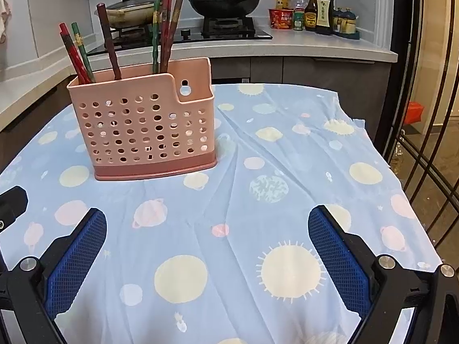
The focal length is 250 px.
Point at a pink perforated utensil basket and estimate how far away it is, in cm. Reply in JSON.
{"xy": [144, 125], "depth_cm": 30.6}
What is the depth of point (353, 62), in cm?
82.1
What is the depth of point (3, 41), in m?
0.718
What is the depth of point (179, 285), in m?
0.209
